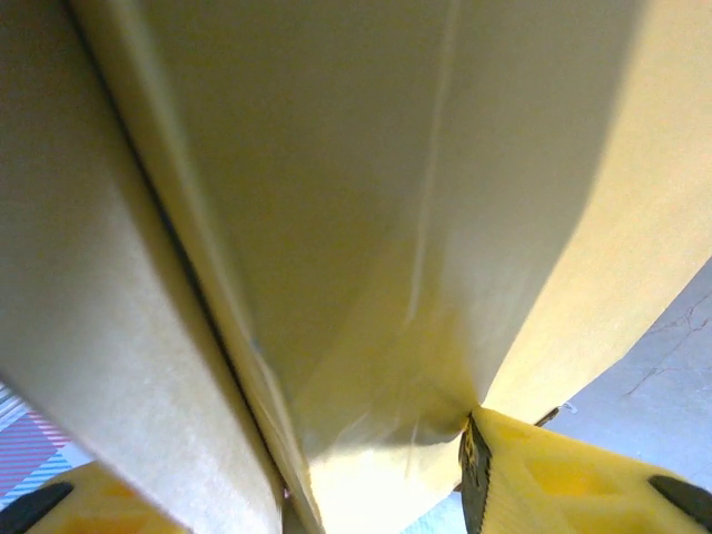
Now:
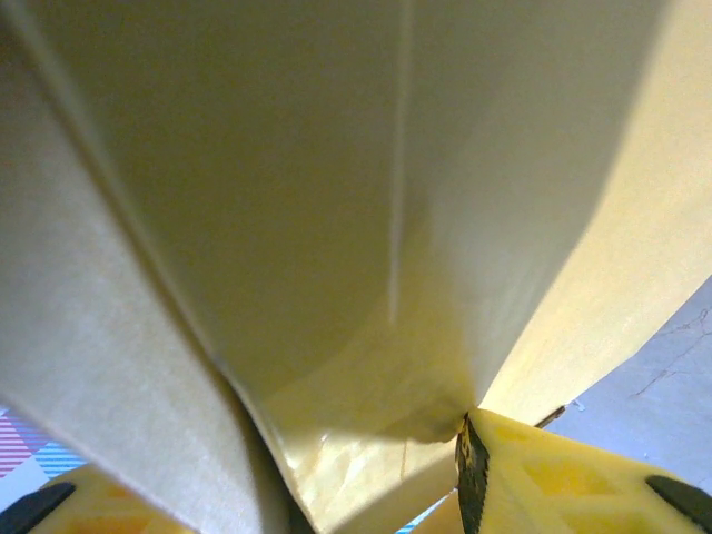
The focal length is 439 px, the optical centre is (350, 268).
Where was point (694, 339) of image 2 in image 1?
[682, 336]
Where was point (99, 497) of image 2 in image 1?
on the gripper
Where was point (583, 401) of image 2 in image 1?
[575, 403]
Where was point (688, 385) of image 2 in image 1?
[677, 382]
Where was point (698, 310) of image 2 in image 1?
[684, 308]
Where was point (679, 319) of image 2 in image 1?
[666, 317]
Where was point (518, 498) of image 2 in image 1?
on the gripper
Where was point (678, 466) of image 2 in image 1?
[670, 463]
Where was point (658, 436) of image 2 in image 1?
[650, 434]
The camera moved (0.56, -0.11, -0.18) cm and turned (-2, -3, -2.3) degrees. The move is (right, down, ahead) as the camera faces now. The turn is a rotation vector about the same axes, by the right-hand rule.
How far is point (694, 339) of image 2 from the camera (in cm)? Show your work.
Same point in image 1: (682, 336)
Lens distortion: small
Corrected for the turn = (682, 336) rotated by (2, 3, 2.3) degrees = (715, 337)
Disparity in x = 715 − 694 = 21 px
Pixels from centre = 715 − 350 = 365 px
Depth = (focal length × move right − pixels from centre × move ahead) / disparity = (439 × 0.56 − 365 × (-0.18)) / 21 = (245.84 − (-65.7)) / 21 = 311.54 / 21 = 14.8 cm
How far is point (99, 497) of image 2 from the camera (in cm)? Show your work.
Same point in image 1: it moves with the camera, so can't triangulate
Depth ≈ 6.0 cm
